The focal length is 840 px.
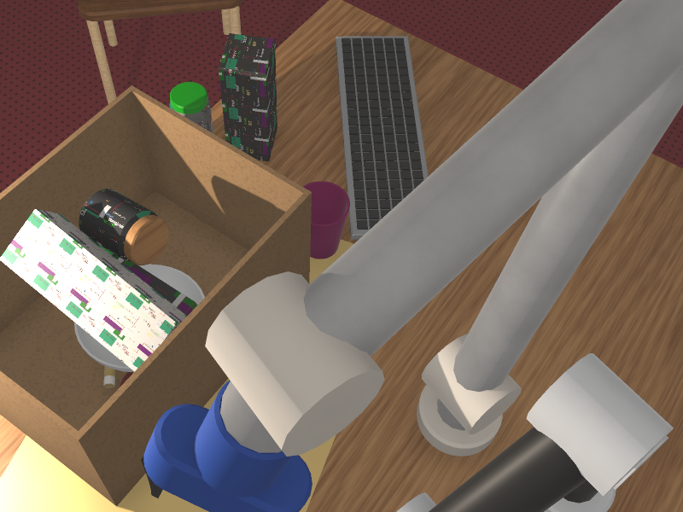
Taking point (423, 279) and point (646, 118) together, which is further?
point (646, 118)

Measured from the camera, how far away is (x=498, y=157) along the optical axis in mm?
558

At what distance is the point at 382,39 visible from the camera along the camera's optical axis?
1500 millimetres

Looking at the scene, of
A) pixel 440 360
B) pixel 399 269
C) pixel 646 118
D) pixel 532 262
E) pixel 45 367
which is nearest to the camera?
pixel 399 269

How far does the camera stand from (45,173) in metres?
1.065

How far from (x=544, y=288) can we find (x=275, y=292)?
0.381 meters

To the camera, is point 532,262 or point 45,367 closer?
point 532,262

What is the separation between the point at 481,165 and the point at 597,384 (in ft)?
0.784

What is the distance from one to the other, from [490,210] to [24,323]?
0.826m

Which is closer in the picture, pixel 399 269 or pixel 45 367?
pixel 399 269

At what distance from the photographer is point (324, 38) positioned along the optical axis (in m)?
1.519

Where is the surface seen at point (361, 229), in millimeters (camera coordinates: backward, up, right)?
(-1271, 41, 30)

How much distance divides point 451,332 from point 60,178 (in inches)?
22.45

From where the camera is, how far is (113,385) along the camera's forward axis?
1116mm

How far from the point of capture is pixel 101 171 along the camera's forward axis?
3.818 feet

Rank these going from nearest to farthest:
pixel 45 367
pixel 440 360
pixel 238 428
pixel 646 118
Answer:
pixel 238 428 < pixel 646 118 < pixel 440 360 < pixel 45 367

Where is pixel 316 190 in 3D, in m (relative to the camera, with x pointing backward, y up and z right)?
(-1.218, 0.094, -0.036)

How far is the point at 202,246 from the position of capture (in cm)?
125.5

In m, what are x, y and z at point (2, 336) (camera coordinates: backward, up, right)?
(-1.158, -0.111, -0.465)

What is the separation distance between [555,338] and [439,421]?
23.3 cm

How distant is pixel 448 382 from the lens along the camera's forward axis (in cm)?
100.9

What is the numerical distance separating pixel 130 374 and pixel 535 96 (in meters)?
0.715

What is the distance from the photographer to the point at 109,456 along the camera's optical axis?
0.943m
